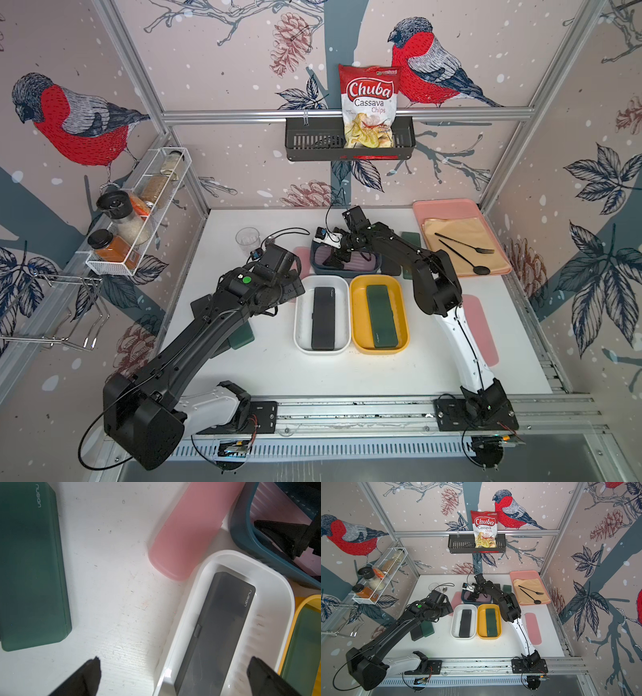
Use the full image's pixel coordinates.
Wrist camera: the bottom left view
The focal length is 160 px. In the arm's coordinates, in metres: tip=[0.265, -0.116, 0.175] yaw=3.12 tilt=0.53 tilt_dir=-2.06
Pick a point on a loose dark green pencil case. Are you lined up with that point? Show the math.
Loose dark green pencil case: pixel (25, 563)
Spot straight below the gripper: (148, 608)
Offset right in the image ≈ -0.151 m
Offset up in the image ≈ 0.064 m
Image right, in the arm's axes = (cos(yaw), sin(yaw)) = (cos(3.12), sin(3.12)) = (-1.000, 0.022)
Image up, in the arm's axes = (-sin(yaw), cos(yaw)) = (-0.022, -1.000)
Move = offset right * image right + offset up * image up = -0.151 * (-1.000, 0.022) + 0.064 * (-0.022, -1.000) = (0.150, -0.067) m
New position = tip + move = (0.265, -0.116) + (0.150, -0.067) = (0.415, -0.183) m
Distance to move = sqrt(0.150^2 + (-0.067)^2) = 0.164 m
Lined up (within 0.02 m)? 0.164 >= 0.02, so no
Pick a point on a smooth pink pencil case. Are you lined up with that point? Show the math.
Smooth pink pencil case: pixel (196, 513)
Spot straight below the gripper: (148, 608)
Offset right in the image ≈ 0.075 m
Offset up in the image ≈ 0.141 m
Image right, in the arm's axes = (cos(yaw), sin(yaw)) = (cos(3.12), sin(3.12)) = (-1.000, 0.022)
Image up, in the arm's axes = (-sin(yaw), cos(yaw)) = (-0.022, -1.000)
Move = offset right * image right + offset up * image up = 0.075 * (-1.000, 0.022) + 0.141 * (-0.022, -1.000) = (-0.078, -0.139) m
New position = tip + move = (0.265, -0.116) + (-0.078, -0.139) = (0.187, -0.255) m
Distance to move = sqrt((-0.078)^2 + (-0.139)^2) = 0.159 m
Lined up (within 0.02 m)? 0.159 >= 0.02, so no
